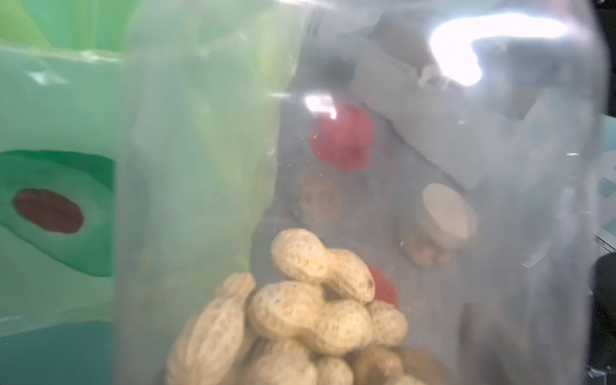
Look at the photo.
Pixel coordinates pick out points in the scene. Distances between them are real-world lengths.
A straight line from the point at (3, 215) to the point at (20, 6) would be 18.5 cm long.
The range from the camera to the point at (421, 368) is 7.6 cm.
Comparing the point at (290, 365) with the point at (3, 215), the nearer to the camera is the point at (290, 365).
